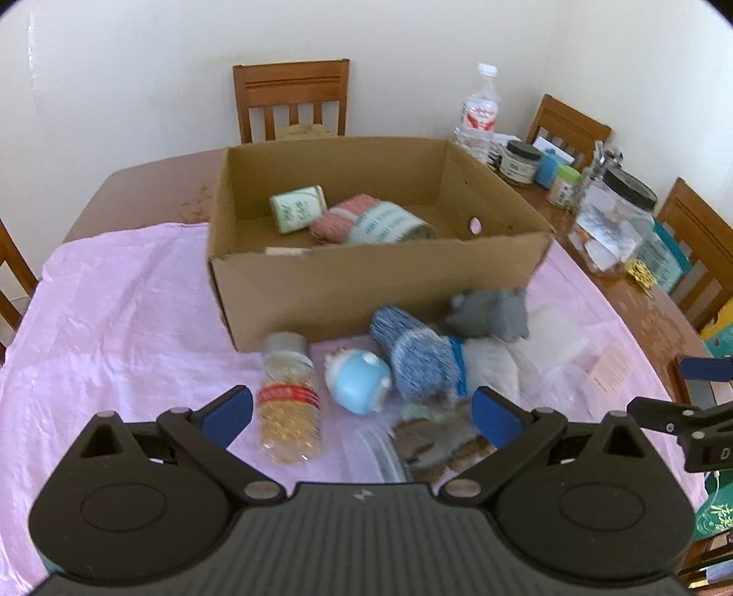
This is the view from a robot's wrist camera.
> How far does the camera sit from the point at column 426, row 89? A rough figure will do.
107 cm
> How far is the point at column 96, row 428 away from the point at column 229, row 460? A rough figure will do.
4 cm
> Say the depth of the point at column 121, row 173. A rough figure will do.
53 cm
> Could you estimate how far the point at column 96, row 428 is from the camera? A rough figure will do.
7 cm
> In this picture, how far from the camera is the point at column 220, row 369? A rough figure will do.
26 cm
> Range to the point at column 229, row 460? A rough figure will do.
7 cm
